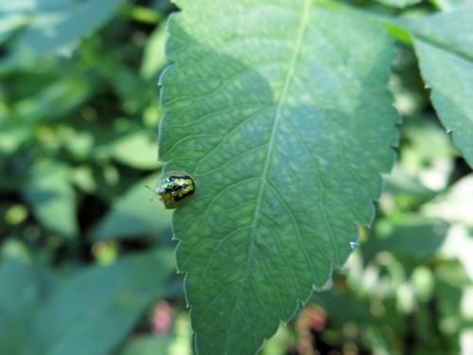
<question>Could you estimate how far the golden beetle shell is from the camera (centimetres)?</question>
<answer>13.6 centimeters</answer>
<question>From this vantage point, how far off is the green plant leaf at column 134, row 214 (centimetres)?</question>
<answer>20.7 centimeters</answer>
<question>From point column 419, row 37, how far is the golden beetle shell at column 175, row 188 (centimetres)?</question>
<answer>5.9 centimeters</answer>
<question>how far away is point column 210, row 155 from the camera in this shot
[centimetres]</question>
<answer>13.8 centimeters</answer>
<question>Find the depth of point column 69, row 150. [centimetres]</question>
<answer>26.0 centimeters</answer>
<question>Let me know whether point column 220, row 112 is farther from the camera than 19 centimeters. Yes or no?</question>
<answer>no</answer>
<question>Can you tell if point column 419, row 37 is more than 30 centimeters away from the camera? Yes or no?</question>
<answer>no</answer>
